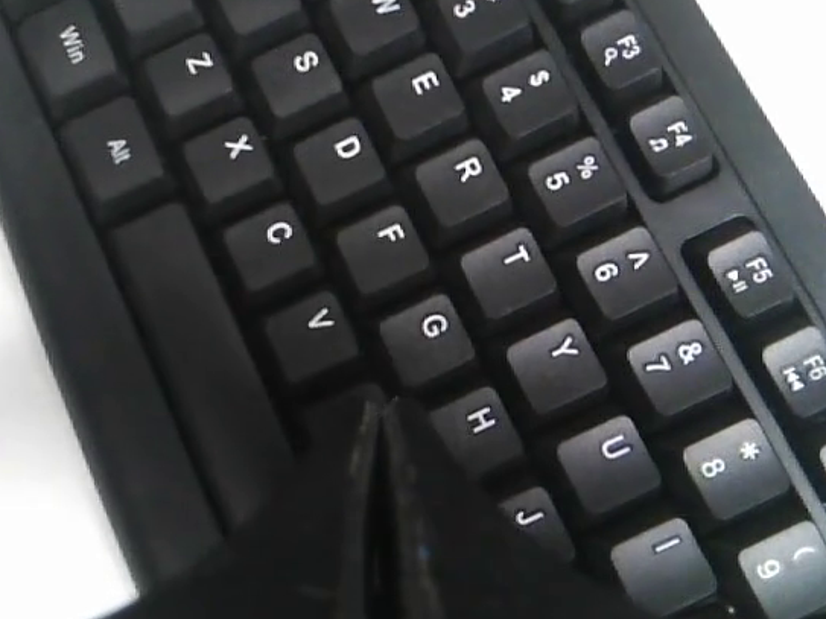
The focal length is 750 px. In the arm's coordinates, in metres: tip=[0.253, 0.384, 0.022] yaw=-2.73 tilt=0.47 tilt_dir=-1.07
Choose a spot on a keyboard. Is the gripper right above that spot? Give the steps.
Keyboard: at (304, 184)
Going straight down, the gripper lands at: (380, 480)
Error right in the picture ≈ -0.015 m
Error up in the picture ≈ 0.055 m
Picture right, in the arm's axes = (cos(yaw), sin(yaw)) = (cos(-2.73), sin(-2.73)) = (-0.916, -0.400)
Picture up, in the arm's axes = (-sin(yaw), cos(yaw)) = (0.400, -0.916)
Move = error right × picture right + error up × picture up = -0.015 × (-0.916, -0.400) + 0.055 × (0.400, -0.916) = (0.036, -0.044) m
Goal = tip + move = (0.253, 0.384) + (0.036, -0.044) = (0.289, 0.340) m
Distance to move = √(0.036² + (-0.044)²) = 0.057 m
Lined up (within 0.02 m)? 0.057 ≥ 0.02, so no
